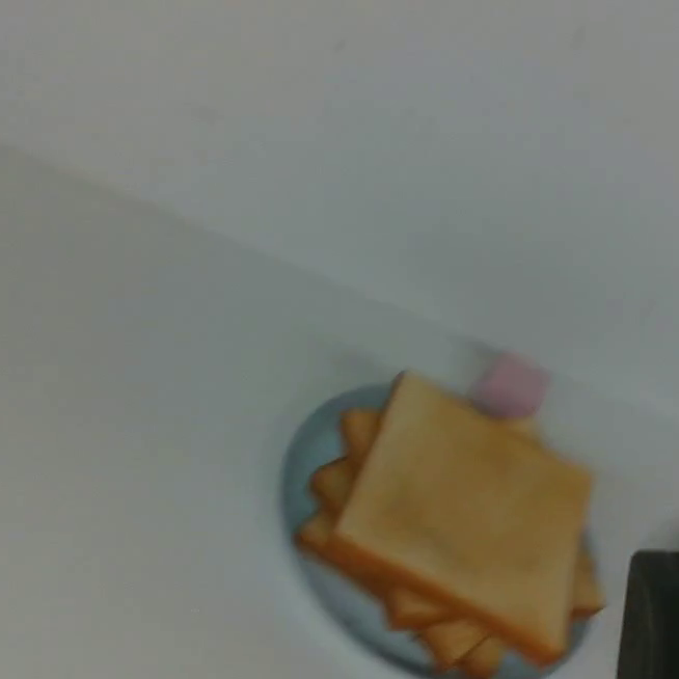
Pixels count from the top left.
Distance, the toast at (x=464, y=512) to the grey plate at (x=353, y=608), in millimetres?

I'd say 80mm.

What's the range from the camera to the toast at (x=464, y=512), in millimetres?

Roughly 514mm from the viewpoint.

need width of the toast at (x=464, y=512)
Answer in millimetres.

Close to 132mm.

